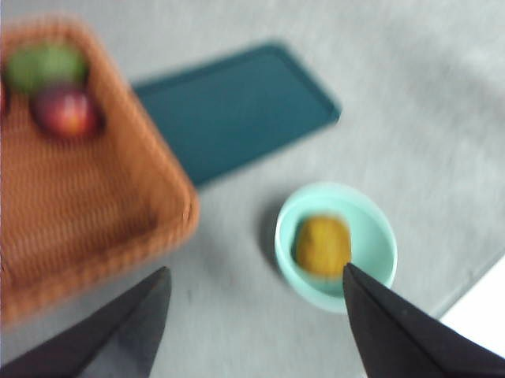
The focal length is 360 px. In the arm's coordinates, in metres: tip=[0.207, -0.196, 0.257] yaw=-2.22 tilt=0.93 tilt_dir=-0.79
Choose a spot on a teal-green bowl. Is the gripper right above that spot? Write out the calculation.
Teal-green bowl: at (374, 255)
Going straight down, the gripper lands at: (209, 362)
Error right in the picture ~ 0.158 m
Error up in the picture ~ 0.098 m
Picture right, in the arm's axes = (cos(yaw), sin(yaw)) = (cos(-2.22), sin(-2.22)) = (-0.605, -0.797)
Picture up, in the arm's axes = (-sin(yaw), cos(yaw)) = (0.797, -0.605)
Move = error right * picture right + error up * picture up = 0.158 * (-0.605, -0.797) + 0.098 * (0.797, -0.605) = (-0.017, -0.185) m
Goal = tip + move = (0.207, -0.196) + (-0.017, -0.185) = (0.190, -0.381) m
Length of the move = sqrt((-0.017)**2 + (-0.185)**2) = 0.186 m
Lined up (within 0.02 m)? 0.186 >= 0.02, so no
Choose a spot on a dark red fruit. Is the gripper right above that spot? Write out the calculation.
Dark red fruit: at (65, 112)
Going straight down, the gripper lands at: (209, 362)
Error right in the picture ~ -0.153 m
Error up in the picture ~ 0.198 m
Picture right, in the arm's axes = (cos(yaw), sin(yaw)) = (cos(-2.22), sin(-2.22)) = (-0.605, -0.797)
Picture up, in the arm's axes = (-sin(yaw), cos(yaw)) = (0.797, -0.605)
Move = error right * picture right + error up * picture up = -0.153 * (-0.605, -0.797) + 0.198 * (0.797, -0.605) = (0.250, 0.002) m
Goal = tip + move = (0.207, -0.196) + (0.250, 0.002) = (0.457, -0.194) m
Length of the move = sqrt(0.250**2 + 0.002**2) = 0.250 m
Lined up (within 0.02 m)? 0.250 >= 0.02, so no
